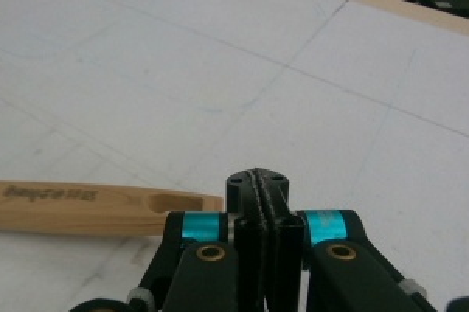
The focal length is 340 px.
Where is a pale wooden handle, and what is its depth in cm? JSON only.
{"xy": [19, 205], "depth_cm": 13.3}
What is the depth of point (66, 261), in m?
0.139
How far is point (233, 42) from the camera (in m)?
0.247
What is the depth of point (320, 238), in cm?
7.6
